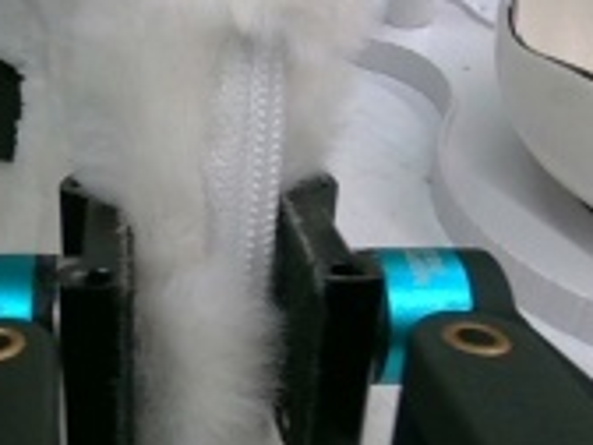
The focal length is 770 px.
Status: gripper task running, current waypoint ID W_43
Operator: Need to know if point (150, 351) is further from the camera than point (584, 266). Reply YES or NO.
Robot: NO
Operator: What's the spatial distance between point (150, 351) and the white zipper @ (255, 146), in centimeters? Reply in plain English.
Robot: It comes to 3.0 cm.
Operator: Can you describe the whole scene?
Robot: Two black gripper jaws with shiny blue cylindrical parts close around a furry white item that has a zipper running along it. Behind it is a white surface, with a curved pale edge and part of a rounded white object on the right.
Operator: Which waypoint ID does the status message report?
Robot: W_43
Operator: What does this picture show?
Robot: A robot gripper's two black jaws are holding a fluffy white item with a white zipper.
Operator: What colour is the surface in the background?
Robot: White or very pale grey
